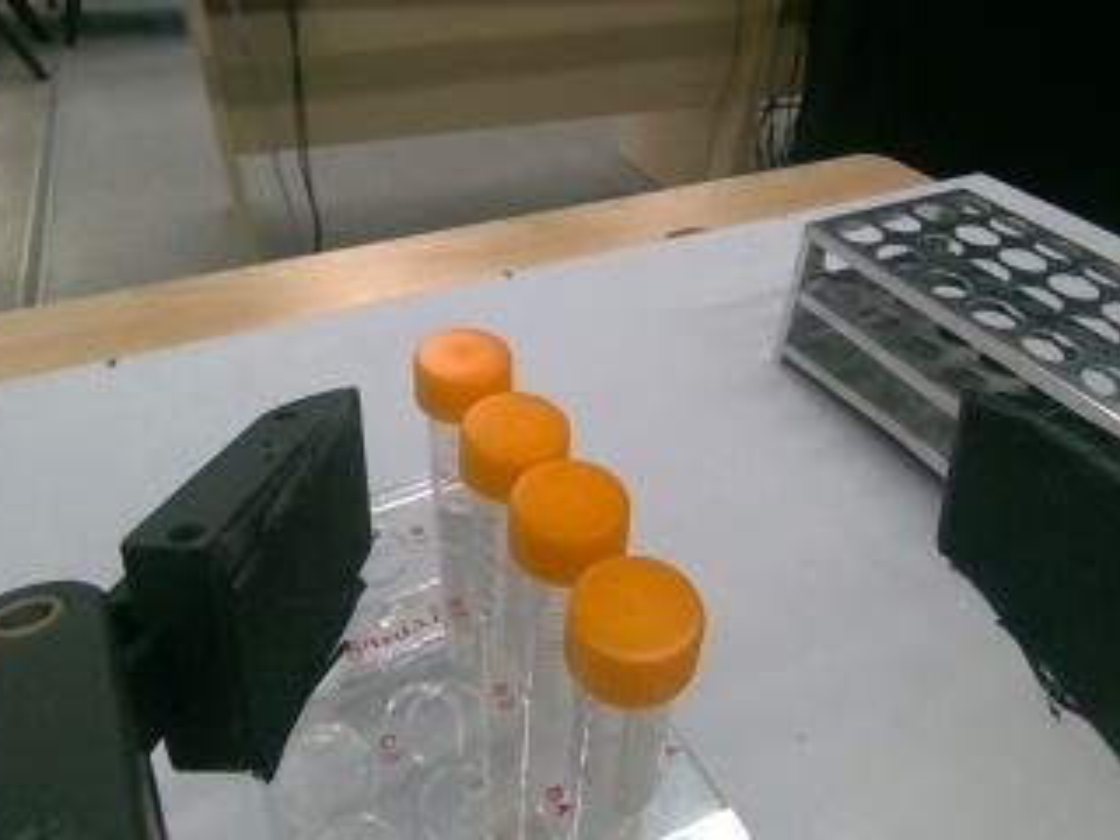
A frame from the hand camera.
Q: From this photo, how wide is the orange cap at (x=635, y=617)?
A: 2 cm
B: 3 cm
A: A
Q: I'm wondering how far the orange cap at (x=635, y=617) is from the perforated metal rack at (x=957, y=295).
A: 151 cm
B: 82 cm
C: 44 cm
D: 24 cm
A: D
